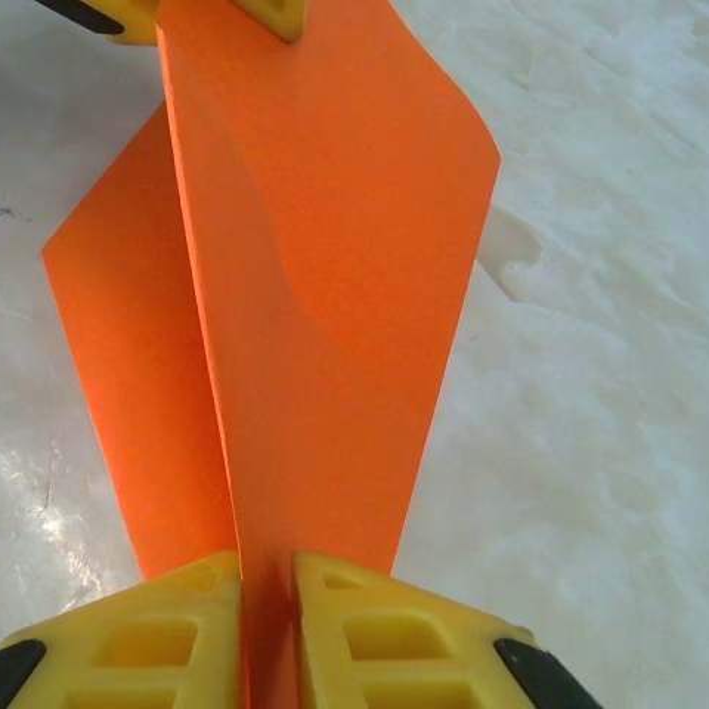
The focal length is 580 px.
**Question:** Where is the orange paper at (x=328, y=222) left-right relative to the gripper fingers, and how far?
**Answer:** 0.5 inches right

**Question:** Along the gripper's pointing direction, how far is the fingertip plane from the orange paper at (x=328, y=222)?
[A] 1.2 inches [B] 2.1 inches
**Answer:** [B] 2.1 inches

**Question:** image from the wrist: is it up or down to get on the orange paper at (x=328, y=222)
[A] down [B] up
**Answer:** [B] up

